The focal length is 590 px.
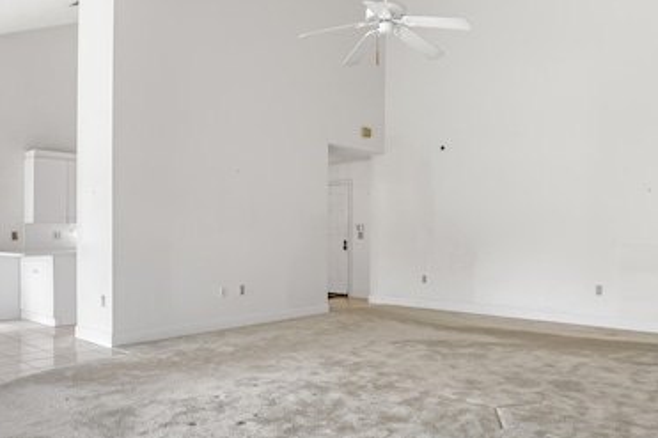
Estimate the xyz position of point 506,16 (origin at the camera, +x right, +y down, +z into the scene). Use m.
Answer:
(2.20, -2.53, 7.56)

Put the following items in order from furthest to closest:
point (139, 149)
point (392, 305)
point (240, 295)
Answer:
point (392, 305) > point (240, 295) > point (139, 149)

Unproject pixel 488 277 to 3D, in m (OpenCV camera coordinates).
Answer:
(2.02, 0.75, 7.60)

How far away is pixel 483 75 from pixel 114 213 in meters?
4.99

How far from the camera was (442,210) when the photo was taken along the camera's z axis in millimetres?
8039

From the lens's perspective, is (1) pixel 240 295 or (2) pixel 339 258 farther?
(2) pixel 339 258

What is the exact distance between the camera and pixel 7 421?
325cm

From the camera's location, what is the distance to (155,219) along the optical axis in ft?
18.2

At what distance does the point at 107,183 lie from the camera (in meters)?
5.28

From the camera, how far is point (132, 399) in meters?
3.66

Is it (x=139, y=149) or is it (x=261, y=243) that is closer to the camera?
(x=139, y=149)

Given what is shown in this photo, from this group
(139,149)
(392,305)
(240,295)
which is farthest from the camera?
(392,305)

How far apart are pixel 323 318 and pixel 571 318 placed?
2881 millimetres

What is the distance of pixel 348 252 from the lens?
965cm

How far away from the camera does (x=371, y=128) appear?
836 cm

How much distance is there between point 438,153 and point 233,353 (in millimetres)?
4354

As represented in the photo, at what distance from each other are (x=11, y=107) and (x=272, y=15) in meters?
3.36

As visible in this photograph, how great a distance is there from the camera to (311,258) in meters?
7.30

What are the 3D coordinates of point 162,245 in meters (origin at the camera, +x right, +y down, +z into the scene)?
(-1.62, 0.26, 5.61)

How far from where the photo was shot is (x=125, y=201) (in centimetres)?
530

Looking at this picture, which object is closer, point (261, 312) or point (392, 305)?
point (261, 312)

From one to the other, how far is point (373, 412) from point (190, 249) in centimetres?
303

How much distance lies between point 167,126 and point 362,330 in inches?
115
